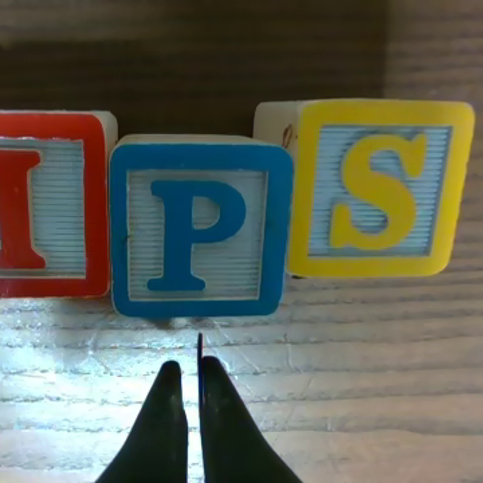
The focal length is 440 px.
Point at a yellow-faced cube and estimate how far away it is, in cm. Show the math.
Pixel: (380, 149)
Opposite edges: (363, 99), (363, 275)
Apparent size = 275 - 99 = 176 px
Real size ~ 3.0 cm
Distance from the camera = focal length * real size / apparent size = 440 * 3.0 / 176 = 7.5 cm
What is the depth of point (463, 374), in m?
0.121
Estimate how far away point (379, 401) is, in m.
0.121
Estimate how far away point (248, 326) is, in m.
0.112
